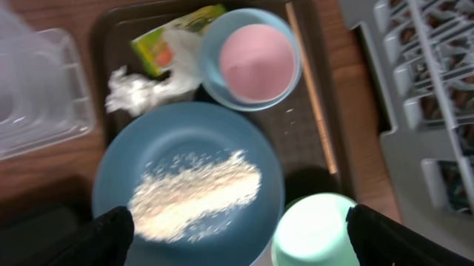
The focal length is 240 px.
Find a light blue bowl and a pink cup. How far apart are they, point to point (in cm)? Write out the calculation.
Light blue bowl: pixel (244, 17), depth ≈ 28.1 cm
Pink cup: pixel (257, 63), depth ≈ 23.5 cm
Offset across the image ≈ 6.9 cm
Depth offset = 28.1 - 23.5 = 4.6 cm
Distance = sqrt(offset across the image^2 + depth offset^2) = sqrt(6.9^2 + 4.6^2) = 8.3 cm
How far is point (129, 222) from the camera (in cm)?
9.5
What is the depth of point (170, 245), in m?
0.293
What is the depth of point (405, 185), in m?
0.305
